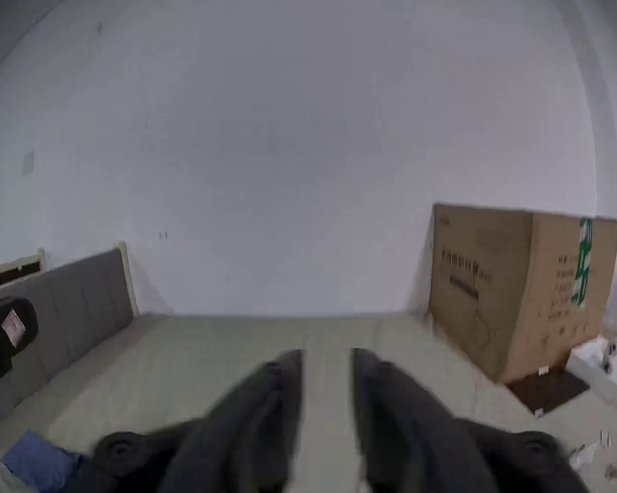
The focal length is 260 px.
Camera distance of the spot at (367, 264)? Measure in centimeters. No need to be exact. 109cm
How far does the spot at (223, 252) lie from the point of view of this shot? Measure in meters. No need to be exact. 1.11m
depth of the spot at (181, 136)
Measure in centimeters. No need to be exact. 102cm
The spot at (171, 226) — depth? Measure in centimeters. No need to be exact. 109cm
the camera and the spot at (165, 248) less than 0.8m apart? nope
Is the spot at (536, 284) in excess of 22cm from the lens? yep
